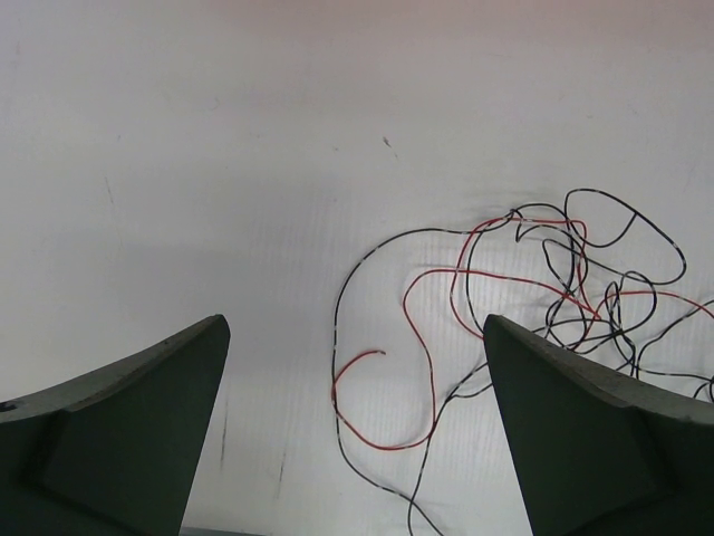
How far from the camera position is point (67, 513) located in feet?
0.241

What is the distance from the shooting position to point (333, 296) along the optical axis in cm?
29.3

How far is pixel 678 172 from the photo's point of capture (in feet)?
0.919

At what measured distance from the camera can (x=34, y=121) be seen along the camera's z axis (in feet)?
0.967

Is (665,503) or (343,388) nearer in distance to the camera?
(665,503)

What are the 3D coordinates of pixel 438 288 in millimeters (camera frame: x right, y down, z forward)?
(62, 6, 290)

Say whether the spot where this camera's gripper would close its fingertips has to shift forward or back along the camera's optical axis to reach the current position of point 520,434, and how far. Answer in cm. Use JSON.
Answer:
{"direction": "back", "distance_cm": 3.3}

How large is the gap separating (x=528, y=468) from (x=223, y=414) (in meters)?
0.232

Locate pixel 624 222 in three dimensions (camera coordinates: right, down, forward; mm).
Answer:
(187, -38, 284)

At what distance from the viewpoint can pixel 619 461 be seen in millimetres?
71

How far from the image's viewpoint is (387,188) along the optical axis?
0.946 feet

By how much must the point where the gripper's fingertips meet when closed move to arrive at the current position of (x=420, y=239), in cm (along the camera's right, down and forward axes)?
(5.1, -4.3, 14.0)

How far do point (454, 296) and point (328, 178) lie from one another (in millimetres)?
114

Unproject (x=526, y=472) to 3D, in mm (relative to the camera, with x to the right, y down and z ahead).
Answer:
(48, 50, 113)

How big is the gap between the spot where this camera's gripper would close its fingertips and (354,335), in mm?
146

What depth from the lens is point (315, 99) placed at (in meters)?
0.287

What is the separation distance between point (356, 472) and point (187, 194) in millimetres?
219

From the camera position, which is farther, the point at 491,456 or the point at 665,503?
the point at 491,456

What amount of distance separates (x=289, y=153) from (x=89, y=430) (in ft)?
0.786

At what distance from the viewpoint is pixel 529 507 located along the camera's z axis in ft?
0.364

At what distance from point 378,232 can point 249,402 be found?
0.143m

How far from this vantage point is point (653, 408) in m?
0.070

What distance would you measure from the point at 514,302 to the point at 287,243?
0.512ft

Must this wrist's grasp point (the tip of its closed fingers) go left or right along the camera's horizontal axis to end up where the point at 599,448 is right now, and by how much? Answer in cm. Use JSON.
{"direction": "right", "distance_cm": 4.8}

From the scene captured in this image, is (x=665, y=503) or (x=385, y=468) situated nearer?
(x=665, y=503)
